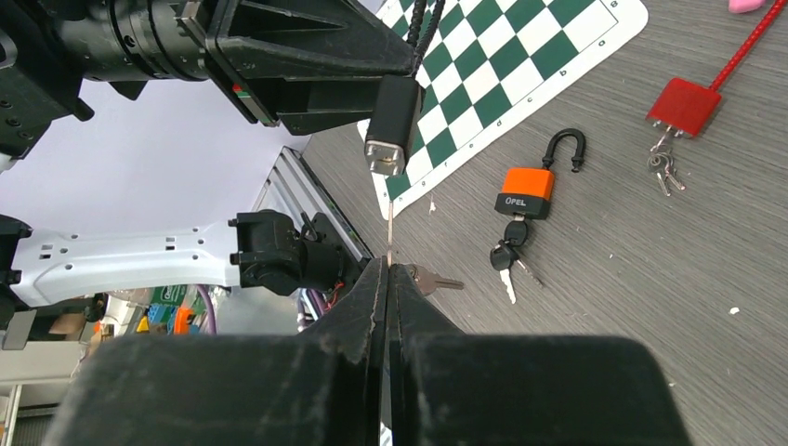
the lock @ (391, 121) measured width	2 centimetres.
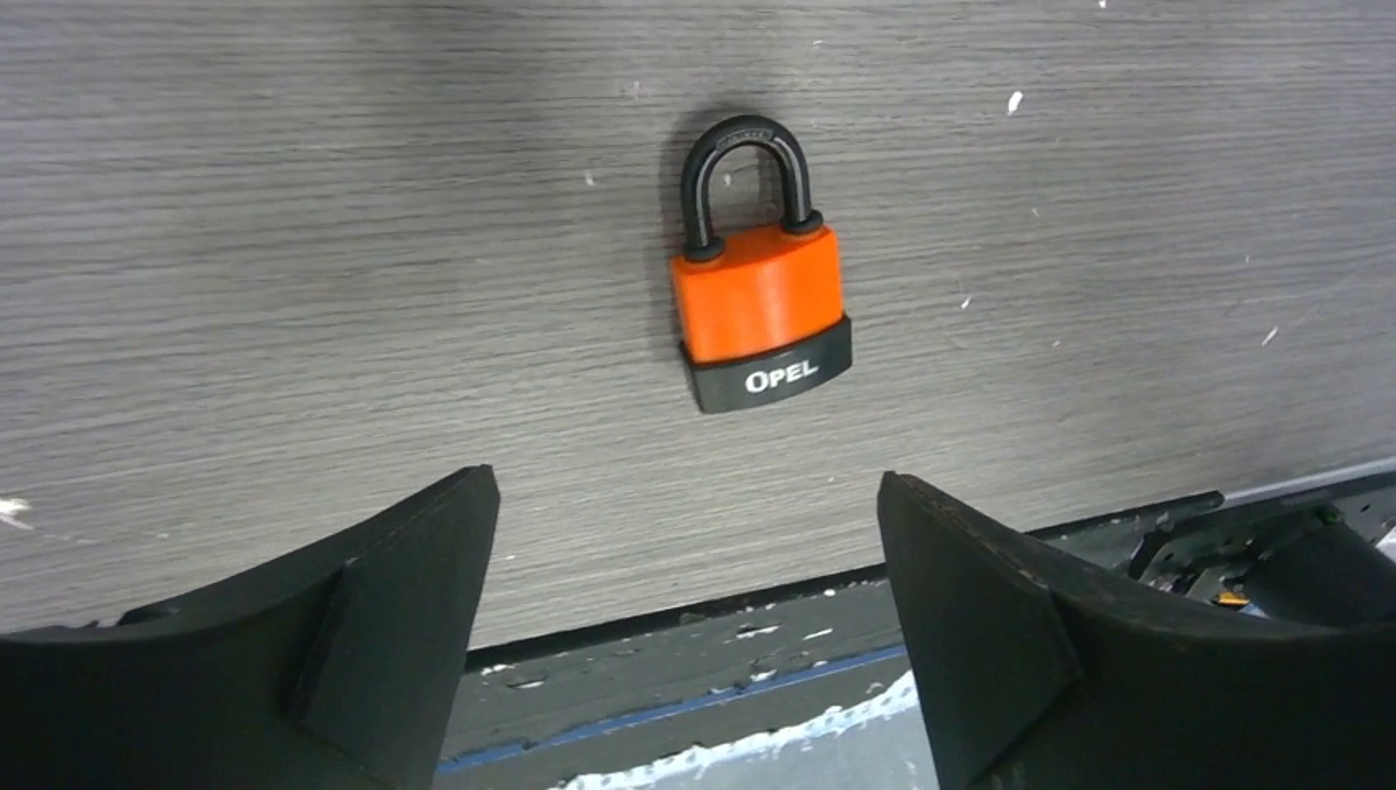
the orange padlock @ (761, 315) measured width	4 centimetres.
